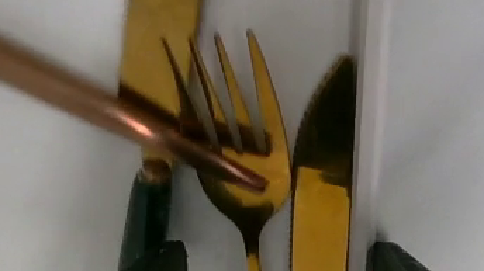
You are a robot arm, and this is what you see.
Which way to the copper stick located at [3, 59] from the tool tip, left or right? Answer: left
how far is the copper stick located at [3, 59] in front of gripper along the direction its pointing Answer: 2.0 cm
